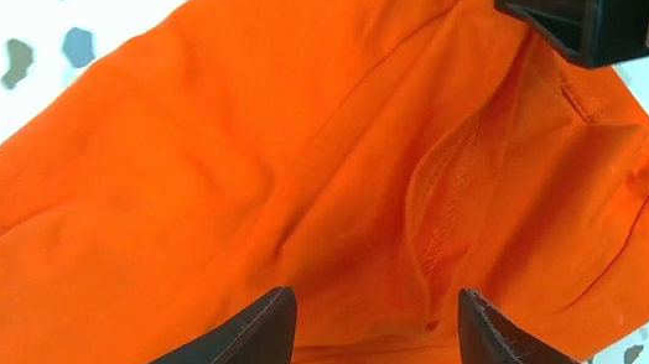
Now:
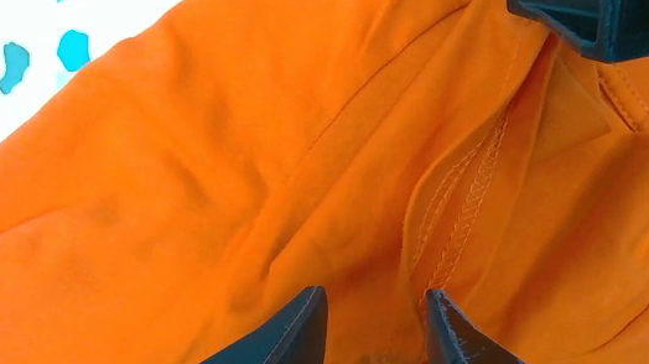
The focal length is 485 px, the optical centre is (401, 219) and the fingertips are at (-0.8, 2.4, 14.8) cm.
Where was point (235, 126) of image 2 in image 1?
[243, 119]
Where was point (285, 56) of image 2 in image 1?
[286, 54]
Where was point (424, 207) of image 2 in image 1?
[419, 190]
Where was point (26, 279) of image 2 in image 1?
[42, 267]
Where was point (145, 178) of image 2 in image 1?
[157, 169]
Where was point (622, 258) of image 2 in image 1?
[583, 230]
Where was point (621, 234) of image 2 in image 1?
[582, 210]
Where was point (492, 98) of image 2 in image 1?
[475, 94]
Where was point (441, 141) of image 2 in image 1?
[432, 132]
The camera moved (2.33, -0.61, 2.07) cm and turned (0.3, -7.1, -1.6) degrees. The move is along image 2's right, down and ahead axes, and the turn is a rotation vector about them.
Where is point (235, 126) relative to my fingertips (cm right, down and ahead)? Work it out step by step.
Same point in image 1: (243, 119)
Lens distortion: small
Corrected for the turn = (243, 119) rotated by (-0.3, 7.1, 1.6) degrees = (310, 121)
Parallax in x = 310 - 235 = 75 px
Pixels from centre = 310 - 401 = -91 px
Depth = (focal length * move right - pixels from centre * move ahead) / parallax = (485 * 2.33 - (-91) * 2.07) / 75 = (1130.05 - (-188.37)) / 75 = 1318.42 / 75 = 17.6 cm
Right of the camera = (x - centre x) * depth / focal length = (235 - 401) * 17.6 / 485 = -6.0 cm
Down from the camera = (y - centre y) * depth / focal length = (126 - 219) * 17.6 / 485 = -3.4 cm
Offset = (right, down, depth) - fingertips = (-6.0, -3.4, 17.6) - (-0.8, 2.4, 14.8) = (-5.2, -5.8, 2.8) cm
Between the fingers? no
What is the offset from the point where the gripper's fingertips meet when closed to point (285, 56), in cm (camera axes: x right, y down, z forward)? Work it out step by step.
Same point in image 1: (286, 54)
Lens distortion: small
Corrected for the turn = (286, 54) rotated by (-0.3, 7.1, 1.6) degrees = (353, 58)
Parallax in x = 353 - 285 = 68 px
Pixels from centre = 353 - 401 = -48 px
Depth = (focal length * move right - pixels from centre * move ahead) / parallax = (485 * 2.33 - (-48) * 2.07) / 68 = (1130.05 - (-99.36)) / 68 = 1229.41 / 68 = 18.1 cm
Right of the camera = (x - centre x) * depth / focal length = (285 - 401) * 18.1 / 485 = -4.3 cm
Down from the camera = (y - centre y) * depth / focal length = (56 - 219) * 18.1 / 485 = -6.1 cm
Offset = (right, down, depth) - fingertips = (-4.3, -6.1, 18.1) - (-0.8, 2.4, 14.8) = (-3.5, -8.5, 3.3) cm
Between the fingers? no
